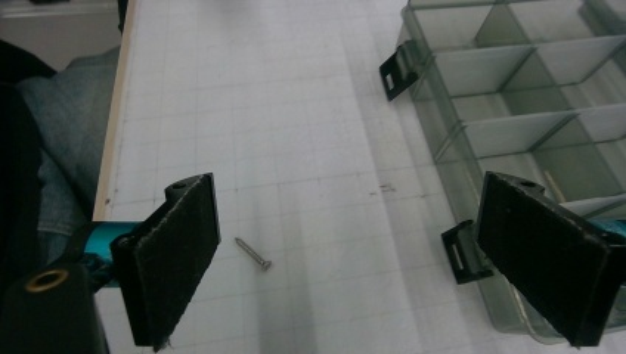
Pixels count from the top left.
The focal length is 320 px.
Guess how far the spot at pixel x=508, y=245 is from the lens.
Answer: 8.4 cm
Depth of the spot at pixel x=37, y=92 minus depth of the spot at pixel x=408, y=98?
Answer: 12.1 cm
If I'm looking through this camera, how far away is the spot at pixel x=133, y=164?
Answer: 19.5 cm
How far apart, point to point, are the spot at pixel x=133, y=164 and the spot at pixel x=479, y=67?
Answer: 21.9 cm
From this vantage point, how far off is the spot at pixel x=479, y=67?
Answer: 19.4 cm
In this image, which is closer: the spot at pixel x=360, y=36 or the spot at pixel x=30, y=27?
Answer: the spot at pixel x=360, y=36
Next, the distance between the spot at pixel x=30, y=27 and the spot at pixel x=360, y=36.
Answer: 150.8 cm
